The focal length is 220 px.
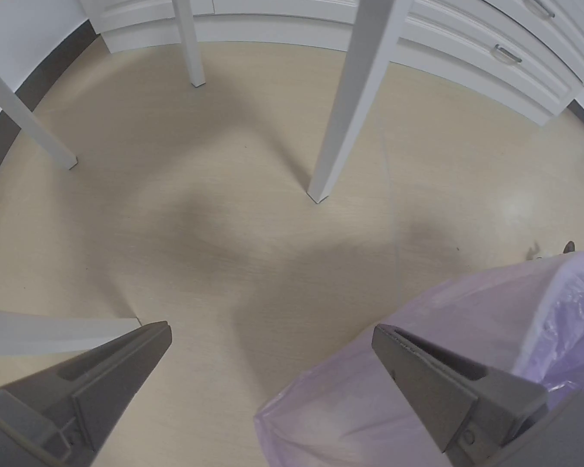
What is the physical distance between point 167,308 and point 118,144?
33.8 cm

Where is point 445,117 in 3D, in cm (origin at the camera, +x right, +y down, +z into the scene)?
(37.8, -27.1, 44.4)

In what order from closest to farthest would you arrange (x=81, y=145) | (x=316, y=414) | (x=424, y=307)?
(x=316, y=414) → (x=424, y=307) → (x=81, y=145)

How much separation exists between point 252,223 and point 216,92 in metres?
0.311

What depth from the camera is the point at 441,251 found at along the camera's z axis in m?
0.334

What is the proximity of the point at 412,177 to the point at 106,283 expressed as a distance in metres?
0.538

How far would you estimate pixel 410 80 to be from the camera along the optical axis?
47.9cm

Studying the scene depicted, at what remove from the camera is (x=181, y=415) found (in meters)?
0.220

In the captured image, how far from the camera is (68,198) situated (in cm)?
29.9

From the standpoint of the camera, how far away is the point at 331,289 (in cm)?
29.9

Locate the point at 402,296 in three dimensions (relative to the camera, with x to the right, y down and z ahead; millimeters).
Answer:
(160, 92, 304)

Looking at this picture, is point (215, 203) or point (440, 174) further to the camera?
point (440, 174)

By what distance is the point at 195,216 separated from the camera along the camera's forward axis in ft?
1.029

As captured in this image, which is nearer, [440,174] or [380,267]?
[380,267]

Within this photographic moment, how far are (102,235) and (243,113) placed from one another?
0.335 m

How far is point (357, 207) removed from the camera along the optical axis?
0.343 metres

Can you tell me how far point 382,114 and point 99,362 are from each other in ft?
1.749

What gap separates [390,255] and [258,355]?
0.231 metres

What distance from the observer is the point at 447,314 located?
28.3cm

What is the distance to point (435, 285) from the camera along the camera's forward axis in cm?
31.5

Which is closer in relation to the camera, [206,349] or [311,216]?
[206,349]

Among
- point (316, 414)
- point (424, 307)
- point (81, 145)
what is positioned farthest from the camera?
point (81, 145)

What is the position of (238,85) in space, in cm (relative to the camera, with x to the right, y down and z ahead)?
(-10.9, -32.0, 41.2)
